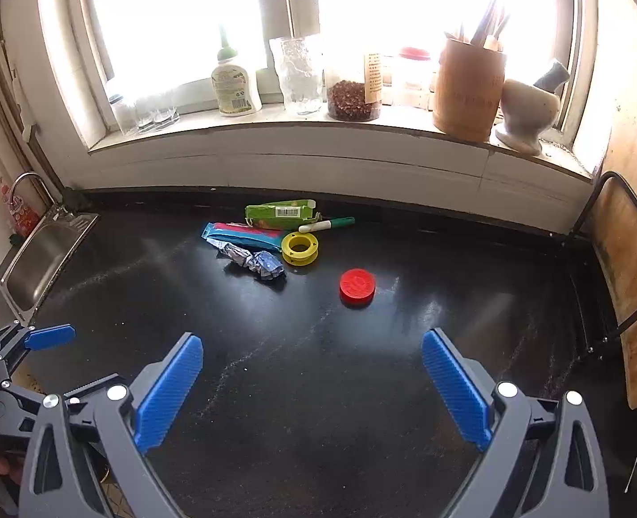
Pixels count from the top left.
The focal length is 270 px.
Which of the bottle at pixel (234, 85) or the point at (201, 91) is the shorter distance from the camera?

The bottle at pixel (234, 85).

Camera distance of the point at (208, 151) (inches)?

The point at (208, 151) sits about 17.2 in away.

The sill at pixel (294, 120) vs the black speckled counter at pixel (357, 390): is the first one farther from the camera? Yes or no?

yes

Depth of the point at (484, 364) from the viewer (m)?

Its depth is about 0.290 m.

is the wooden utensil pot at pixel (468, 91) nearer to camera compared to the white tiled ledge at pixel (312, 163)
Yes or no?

yes

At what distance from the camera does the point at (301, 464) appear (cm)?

Depth: 23.8 cm.

